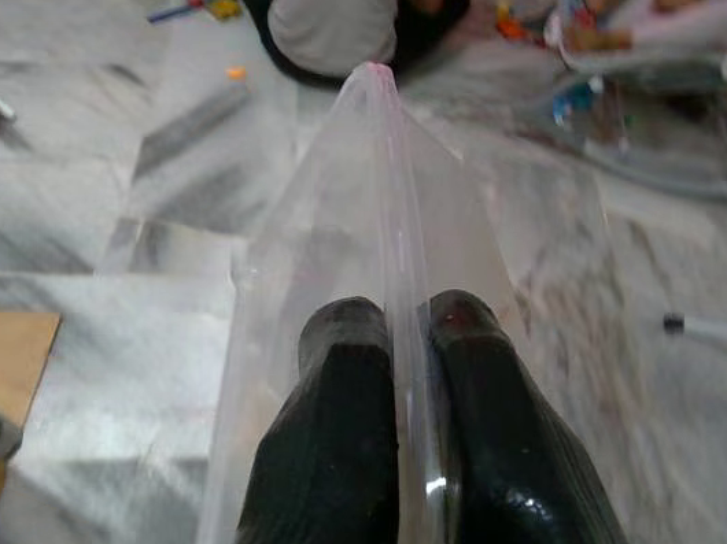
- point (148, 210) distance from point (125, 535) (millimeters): 566
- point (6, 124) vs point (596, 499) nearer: point (596, 499)
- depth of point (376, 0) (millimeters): 1129
